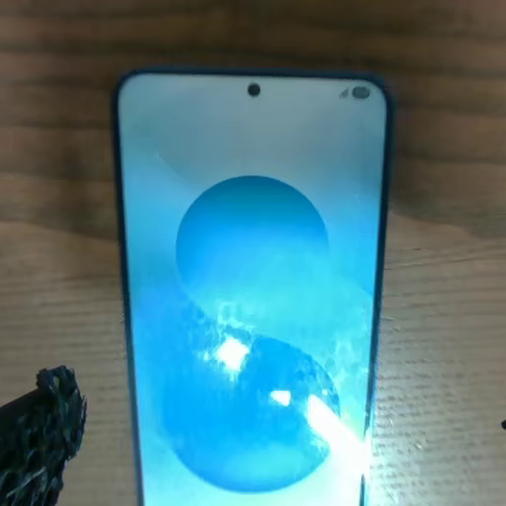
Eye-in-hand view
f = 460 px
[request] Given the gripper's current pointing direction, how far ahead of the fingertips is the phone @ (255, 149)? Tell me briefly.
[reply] The approach-axis offset between the TCP and the phone @ (255, 149) is 0.051 meters.
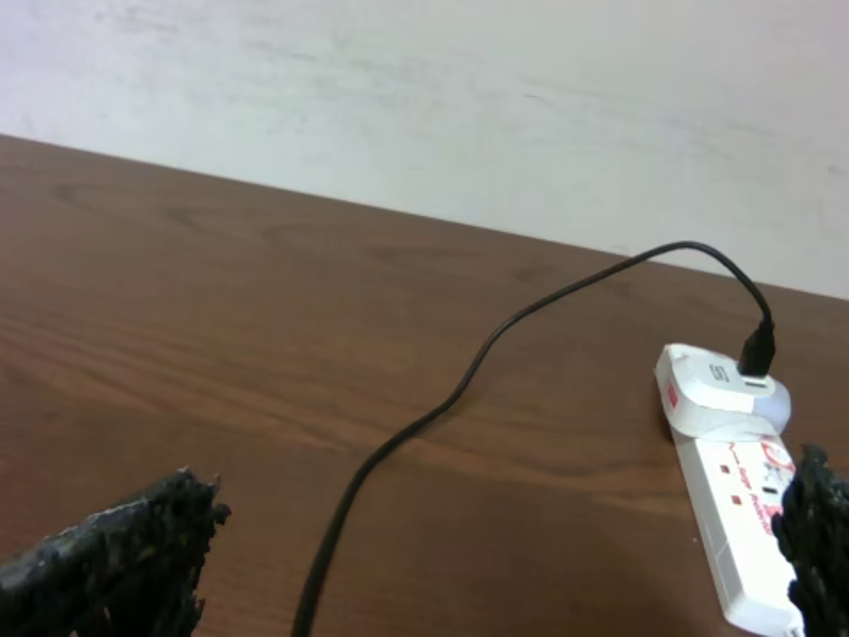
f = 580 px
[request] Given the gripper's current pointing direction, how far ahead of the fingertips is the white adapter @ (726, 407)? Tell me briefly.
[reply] The approach-axis offset between the TCP and the white adapter @ (726, 407) is 0.205 meters.
